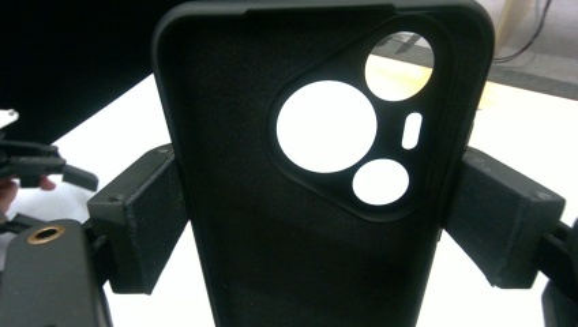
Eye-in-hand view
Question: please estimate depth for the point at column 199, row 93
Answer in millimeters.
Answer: 77 mm

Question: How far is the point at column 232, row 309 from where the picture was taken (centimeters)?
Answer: 10.9 cm

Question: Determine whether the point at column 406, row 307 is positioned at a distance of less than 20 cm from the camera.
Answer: Yes

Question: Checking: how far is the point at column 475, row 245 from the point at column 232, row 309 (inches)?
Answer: 3.3 in

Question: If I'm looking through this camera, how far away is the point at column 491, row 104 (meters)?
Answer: 0.397 m

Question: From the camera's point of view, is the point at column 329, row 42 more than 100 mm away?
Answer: No

